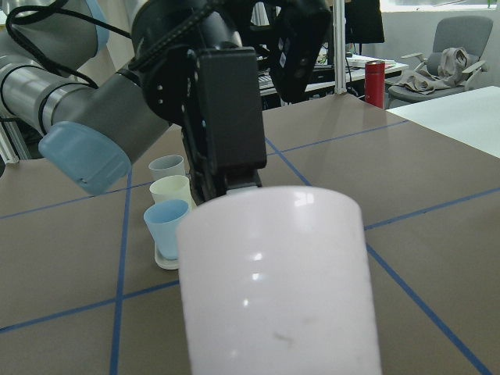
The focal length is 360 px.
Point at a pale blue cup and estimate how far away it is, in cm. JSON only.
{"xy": [164, 216], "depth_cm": 63.3}
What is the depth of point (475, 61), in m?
2.575
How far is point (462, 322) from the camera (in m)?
0.437
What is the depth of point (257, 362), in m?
0.122
